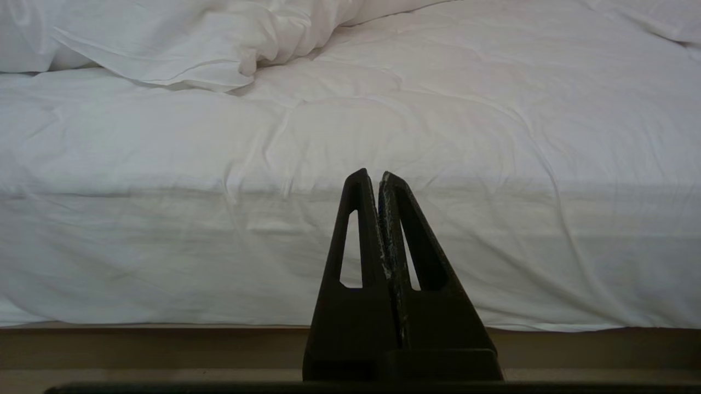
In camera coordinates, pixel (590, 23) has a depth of 76 cm.
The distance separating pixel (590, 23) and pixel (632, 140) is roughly 50 cm.
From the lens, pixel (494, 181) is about 38 cm away.
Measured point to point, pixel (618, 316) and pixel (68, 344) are 101 cm apart.
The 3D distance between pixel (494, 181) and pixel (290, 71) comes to 36 cm.
